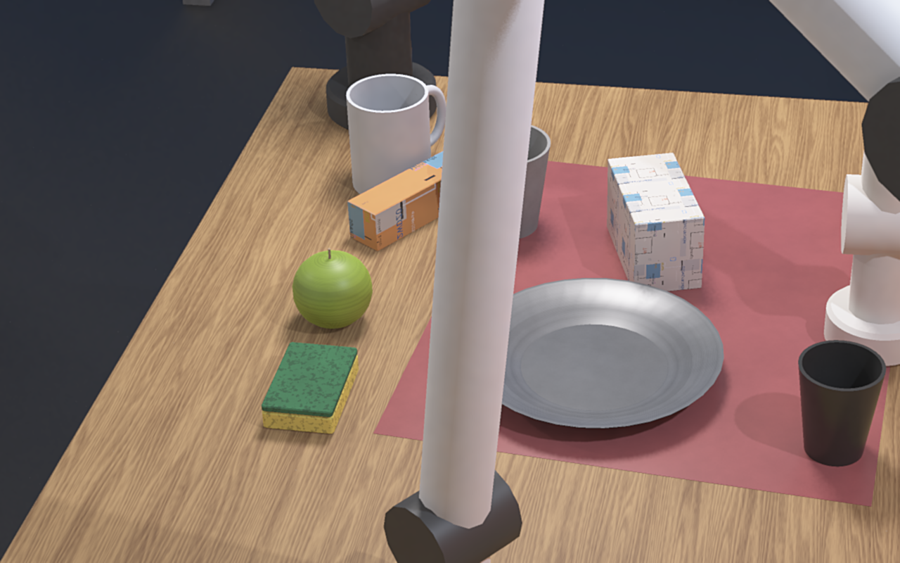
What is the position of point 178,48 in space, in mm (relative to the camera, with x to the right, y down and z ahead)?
(-587, -504, 4017)

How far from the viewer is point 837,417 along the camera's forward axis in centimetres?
148.6

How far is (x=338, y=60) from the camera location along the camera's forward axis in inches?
155.25

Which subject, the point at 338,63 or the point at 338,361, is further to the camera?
the point at 338,63

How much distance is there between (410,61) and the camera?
2.026 metres

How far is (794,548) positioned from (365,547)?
335 millimetres

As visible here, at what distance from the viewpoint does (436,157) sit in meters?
1.885

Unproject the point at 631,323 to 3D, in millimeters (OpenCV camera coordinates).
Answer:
(166, 38, 1692)

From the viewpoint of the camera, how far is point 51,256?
3330mm

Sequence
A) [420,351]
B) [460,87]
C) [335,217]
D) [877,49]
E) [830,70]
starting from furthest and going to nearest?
[830,70], [335,217], [420,351], [460,87], [877,49]

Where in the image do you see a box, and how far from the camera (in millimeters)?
(655, 222), 1701 millimeters

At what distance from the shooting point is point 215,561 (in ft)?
4.762

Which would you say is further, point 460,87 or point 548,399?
point 548,399

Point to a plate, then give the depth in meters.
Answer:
(607, 353), 1.658 meters

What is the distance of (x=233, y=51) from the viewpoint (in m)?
3.997

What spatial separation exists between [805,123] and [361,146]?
19.44 inches

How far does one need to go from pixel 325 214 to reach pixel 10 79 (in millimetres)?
2223

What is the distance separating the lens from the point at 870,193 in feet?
5.134

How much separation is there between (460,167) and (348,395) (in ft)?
1.824
